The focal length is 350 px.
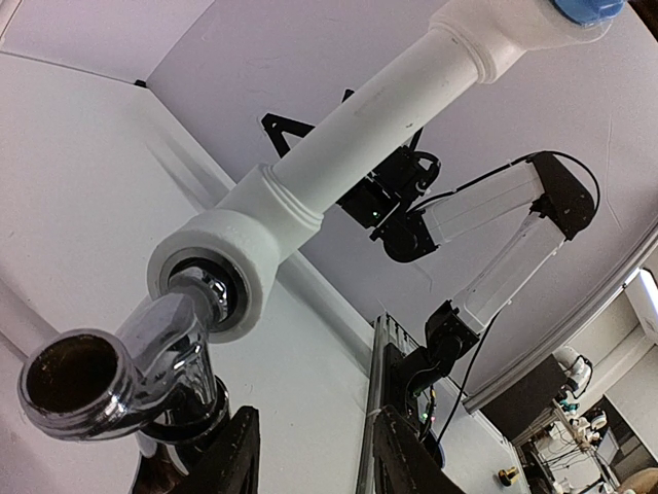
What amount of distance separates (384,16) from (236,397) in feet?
2.13

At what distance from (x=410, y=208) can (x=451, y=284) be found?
298 mm

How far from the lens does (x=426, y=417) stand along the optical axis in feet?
1.65

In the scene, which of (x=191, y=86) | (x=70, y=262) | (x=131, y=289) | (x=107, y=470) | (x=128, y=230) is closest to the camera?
(x=107, y=470)

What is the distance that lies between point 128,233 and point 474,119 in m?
0.59

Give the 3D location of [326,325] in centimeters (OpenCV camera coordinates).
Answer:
(1.0, 13.0, 52.5)

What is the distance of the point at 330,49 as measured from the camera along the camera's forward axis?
0.59m

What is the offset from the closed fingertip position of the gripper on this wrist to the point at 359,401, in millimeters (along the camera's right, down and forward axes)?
(52, 162, 337)

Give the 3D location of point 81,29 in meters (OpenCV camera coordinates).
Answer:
(-0.441, -0.391, 0.462)

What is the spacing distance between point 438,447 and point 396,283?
32.1 centimetres

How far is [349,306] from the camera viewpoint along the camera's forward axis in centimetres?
66.2

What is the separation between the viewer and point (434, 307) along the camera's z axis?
2.218 ft

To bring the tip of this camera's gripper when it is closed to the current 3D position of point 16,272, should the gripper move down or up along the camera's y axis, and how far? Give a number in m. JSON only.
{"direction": "up", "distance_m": 0.030}

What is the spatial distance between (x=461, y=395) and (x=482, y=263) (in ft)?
1.03

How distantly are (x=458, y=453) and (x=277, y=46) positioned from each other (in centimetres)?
82.1

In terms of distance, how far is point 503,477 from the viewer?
1.835ft

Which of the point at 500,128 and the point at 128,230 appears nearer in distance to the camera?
the point at 128,230

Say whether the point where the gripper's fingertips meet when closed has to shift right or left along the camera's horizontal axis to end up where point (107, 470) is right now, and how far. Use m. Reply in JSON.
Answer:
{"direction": "left", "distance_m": 0.123}

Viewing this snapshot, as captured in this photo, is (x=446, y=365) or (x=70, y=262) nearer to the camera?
(x=70, y=262)

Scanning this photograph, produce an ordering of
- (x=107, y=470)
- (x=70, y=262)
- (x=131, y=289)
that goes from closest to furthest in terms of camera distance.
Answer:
1. (x=107, y=470)
2. (x=70, y=262)
3. (x=131, y=289)

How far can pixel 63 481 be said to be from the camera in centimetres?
12.0

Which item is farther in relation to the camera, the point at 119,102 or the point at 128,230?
the point at 119,102

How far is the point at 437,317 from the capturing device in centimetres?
47.4

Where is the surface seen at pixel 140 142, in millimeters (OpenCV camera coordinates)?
(-260, -142, 450)

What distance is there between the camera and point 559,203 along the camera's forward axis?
0.39 m

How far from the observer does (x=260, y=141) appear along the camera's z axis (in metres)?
0.64

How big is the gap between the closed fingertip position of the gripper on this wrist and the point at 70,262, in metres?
0.24
